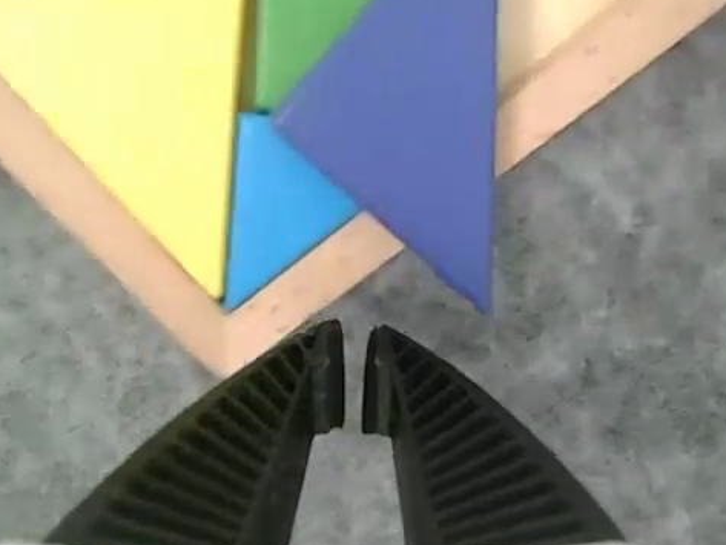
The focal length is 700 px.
Say the depth of the spot at pixel (297, 407).
[a] 107mm
[b] 50mm
[c] 23mm
-> a
Say the depth of the spot at pixel (293, 16).
[a] 194mm
[b] 565mm
[c] 114mm
[d] 331mm
-> c
Say the depth of the spot at pixel (590, 510).
[a] 87mm
[b] 50mm
-> a
Say the depth of the spot at pixel (16, 51).
[a] 55mm
[b] 113mm
-> b
Say the depth of the spot at pixel (444, 251).
[a] 185mm
[b] 119mm
-> b
Say the depth of the spot at pixel (570, 122).
[a] 183mm
[b] 121mm
[c] 278mm
-> b
For this image, is the spot at pixel (455, 194) less than 270mm away from the camera?
[a] Yes
[b] No
-> a
